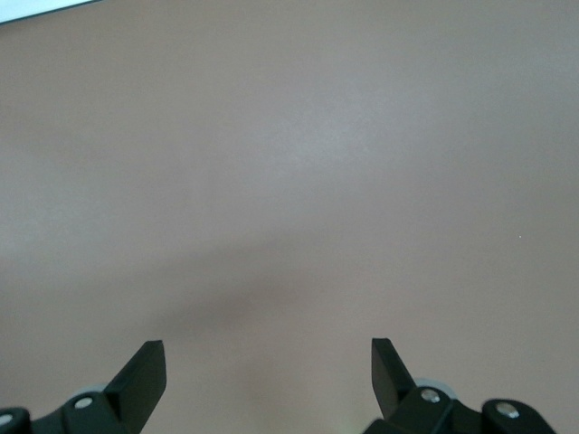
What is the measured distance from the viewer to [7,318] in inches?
25.84

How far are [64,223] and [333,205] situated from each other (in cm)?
49.5

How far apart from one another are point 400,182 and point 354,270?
0.597 feet

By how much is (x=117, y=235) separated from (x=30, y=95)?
290 mm

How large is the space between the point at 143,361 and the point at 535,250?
2.354 ft

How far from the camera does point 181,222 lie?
2.099 ft

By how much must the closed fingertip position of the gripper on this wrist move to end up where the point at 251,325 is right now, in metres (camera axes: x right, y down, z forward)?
(-0.066, 0.141, 0.495)

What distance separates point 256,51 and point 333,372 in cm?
60.7

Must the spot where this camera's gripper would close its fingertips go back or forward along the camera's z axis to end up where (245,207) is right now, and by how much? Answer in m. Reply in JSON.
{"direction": "forward", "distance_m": 0.473}

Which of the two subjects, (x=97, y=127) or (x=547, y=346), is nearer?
(x=97, y=127)

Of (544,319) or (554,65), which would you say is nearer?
(554,65)

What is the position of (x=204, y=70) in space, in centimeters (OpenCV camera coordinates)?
(-15.2, -26.0, 61.1)

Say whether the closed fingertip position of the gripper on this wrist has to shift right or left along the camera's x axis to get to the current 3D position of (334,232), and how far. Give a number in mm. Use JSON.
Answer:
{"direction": "right", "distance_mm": 88}

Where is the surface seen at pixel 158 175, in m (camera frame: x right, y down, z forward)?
(-0.240, -0.077, 0.631)

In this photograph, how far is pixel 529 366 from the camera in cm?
66.7

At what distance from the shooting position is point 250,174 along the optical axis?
631mm

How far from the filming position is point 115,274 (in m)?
0.648

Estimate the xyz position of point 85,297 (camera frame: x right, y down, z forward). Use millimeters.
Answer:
(-388, 149, 652)

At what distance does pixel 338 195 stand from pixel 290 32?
29.7 centimetres

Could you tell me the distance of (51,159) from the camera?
0.628 m

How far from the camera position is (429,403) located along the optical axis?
0.102 m

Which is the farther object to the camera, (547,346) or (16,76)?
(547,346)

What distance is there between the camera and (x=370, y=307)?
0.655 m

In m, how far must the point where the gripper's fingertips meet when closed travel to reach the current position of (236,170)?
0.497

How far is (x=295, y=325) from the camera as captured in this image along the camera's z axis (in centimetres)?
65.9
